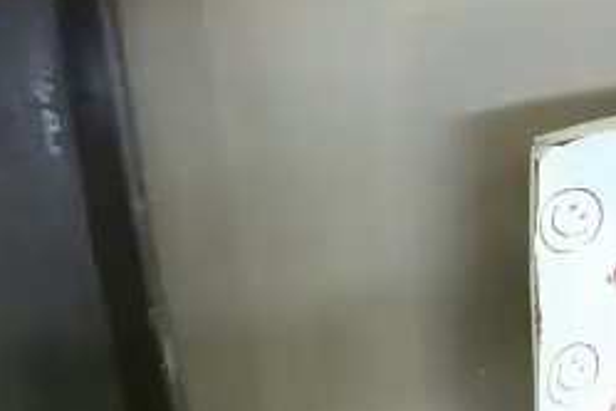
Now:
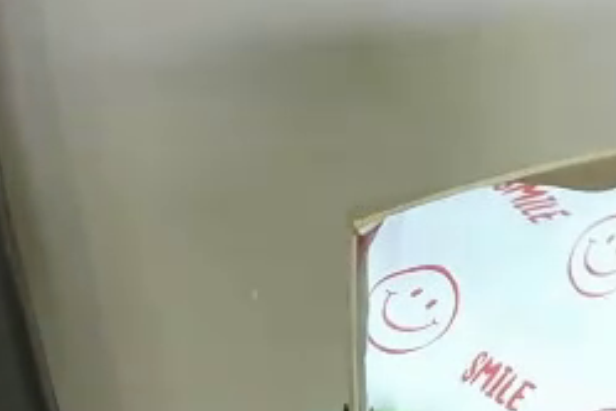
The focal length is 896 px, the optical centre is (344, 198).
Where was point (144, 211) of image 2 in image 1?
[338, 262]
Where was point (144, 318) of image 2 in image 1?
out of view
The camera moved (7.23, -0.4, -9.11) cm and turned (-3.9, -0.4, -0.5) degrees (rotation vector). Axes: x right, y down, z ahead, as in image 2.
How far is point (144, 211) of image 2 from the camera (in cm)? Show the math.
Match in image 1: (338, 262)
Lens distortion: small
Corrected for the turn = (338, 262) rotated by (3.9, 0.4, 0.5) degrees = (344, 201)
Disparity in x = 344 − 144 = 200 px
Pixels from centre = 344 − 344 = 0 px
Depth = (focal length × move right − pixels from centre × move ahead) / disparity = (896 × 7.23 − 0 × (-9.11)) / 200 = (6478.08 − 0) / 200 = 6478.08 / 200 = 32.4 cm
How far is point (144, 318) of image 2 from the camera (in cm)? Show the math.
Match in image 1: out of view, so can't triangulate
Depth by eye ≈ 33.0 cm
